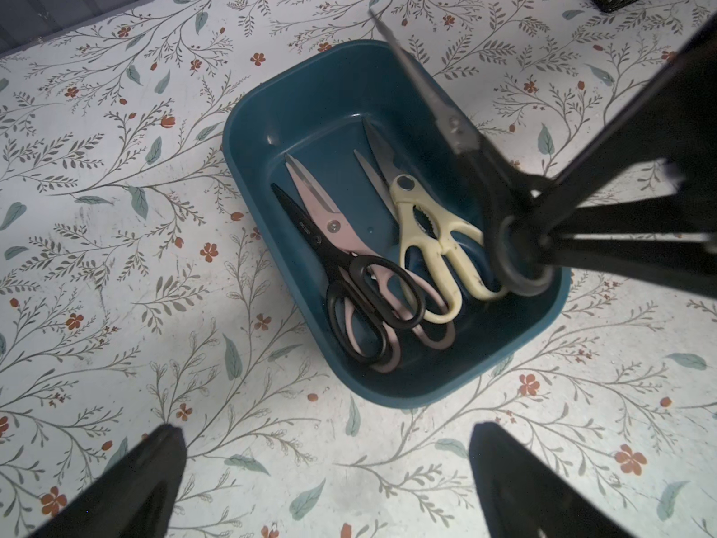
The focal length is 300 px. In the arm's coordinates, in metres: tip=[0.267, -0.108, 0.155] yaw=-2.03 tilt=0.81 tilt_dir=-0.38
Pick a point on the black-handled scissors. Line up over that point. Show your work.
Black-handled scissors: at (340, 263)
Going straight down, the gripper lands at: (339, 403)
Offset right in the image ≈ 0.004 m
Offset up in the image ≈ 0.097 m
Image right, in the arm's axes = (cos(yaw), sin(yaw)) = (cos(-2.03), sin(-2.03)) = (-0.443, -0.896)
Image up, in the arm's axes = (-sin(yaw), cos(yaw)) = (0.896, -0.443)
Move = offset right × image right + offset up × image up = 0.004 × (-0.443, -0.896) + 0.097 × (0.896, -0.443) = (0.085, -0.047) m
Target = tip + move = (0.267, -0.108) + (0.085, -0.047) = (0.352, -0.155) m
Distance to move = √(0.085² + (-0.047)²) = 0.097 m
Already lined up (within 0.02 m)? 0.097 ≥ 0.02, so no
